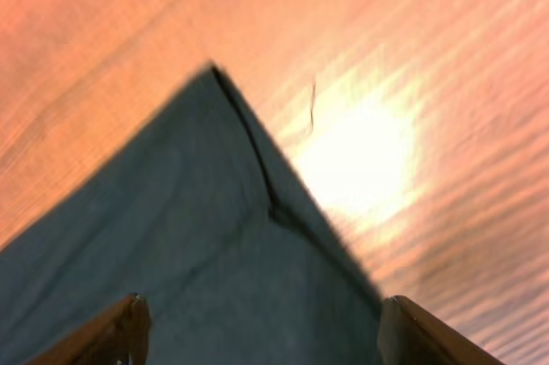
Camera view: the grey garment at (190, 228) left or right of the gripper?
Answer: Left
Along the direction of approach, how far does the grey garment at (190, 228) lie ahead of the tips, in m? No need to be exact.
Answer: 0.15 metres
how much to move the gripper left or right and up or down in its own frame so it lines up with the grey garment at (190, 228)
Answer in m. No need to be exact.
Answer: Left by 0.05 metres, then down by 0.07 metres
